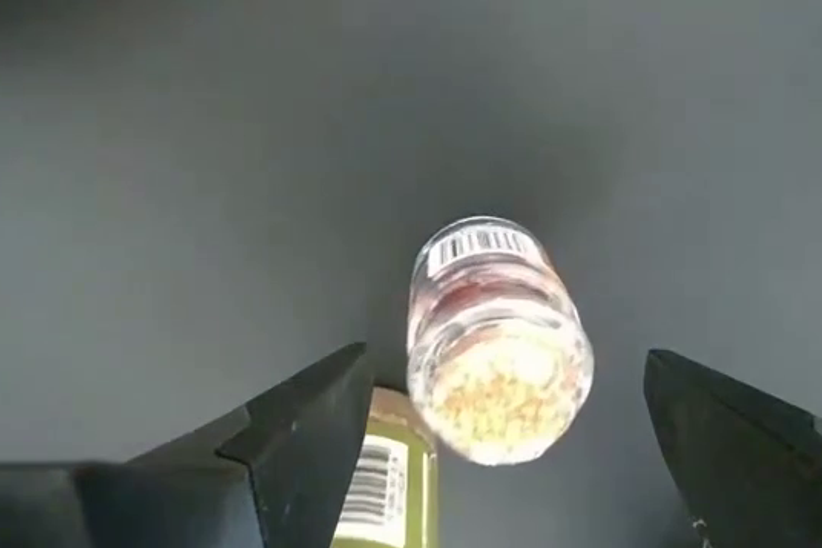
The small cork-lidded jar is roughly 0.04 meters across.
By my estimate, the small cork-lidded jar is 0.10 meters from the camera.
